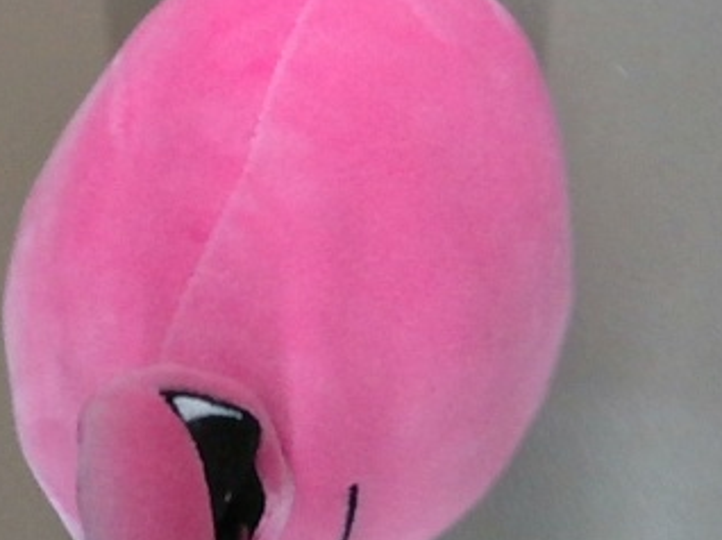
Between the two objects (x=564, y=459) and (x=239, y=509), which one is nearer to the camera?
(x=239, y=509)

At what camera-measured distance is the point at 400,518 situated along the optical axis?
21.6 centimetres

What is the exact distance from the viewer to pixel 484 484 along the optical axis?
240mm

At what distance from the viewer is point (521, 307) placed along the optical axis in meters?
0.234

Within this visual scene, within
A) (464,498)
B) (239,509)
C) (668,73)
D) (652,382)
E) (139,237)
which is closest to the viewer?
(239,509)

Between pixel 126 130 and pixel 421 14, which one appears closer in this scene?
pixel 126 130

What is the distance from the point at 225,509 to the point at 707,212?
191 mm

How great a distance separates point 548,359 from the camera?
0.870ft

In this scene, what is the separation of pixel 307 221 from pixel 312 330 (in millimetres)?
23

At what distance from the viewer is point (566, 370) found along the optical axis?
1.029 feet

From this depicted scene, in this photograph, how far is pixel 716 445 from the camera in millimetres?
310

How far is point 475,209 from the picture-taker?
21.3 cm

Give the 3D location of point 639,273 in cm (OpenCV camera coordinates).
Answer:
(8.8, 0.1, 29.7)

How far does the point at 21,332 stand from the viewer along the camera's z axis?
0.202 m

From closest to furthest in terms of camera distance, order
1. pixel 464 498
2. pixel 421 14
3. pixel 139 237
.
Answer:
pixel 139 237 → pixel 421 14 → pixel 464 498

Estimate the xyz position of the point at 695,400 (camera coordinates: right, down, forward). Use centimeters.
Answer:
(10.8, 4.3, 30.7)

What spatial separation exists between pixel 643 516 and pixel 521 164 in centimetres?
15.8

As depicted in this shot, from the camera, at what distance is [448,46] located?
215 millimetres

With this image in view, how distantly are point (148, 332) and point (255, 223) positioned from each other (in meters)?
0.032

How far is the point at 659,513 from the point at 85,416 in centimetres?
23.2

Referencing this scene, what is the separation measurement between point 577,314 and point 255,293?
156 millimetres

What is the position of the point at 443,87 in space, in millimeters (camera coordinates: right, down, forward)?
(19, -42, 209)

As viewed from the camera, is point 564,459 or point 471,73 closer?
point 471,73
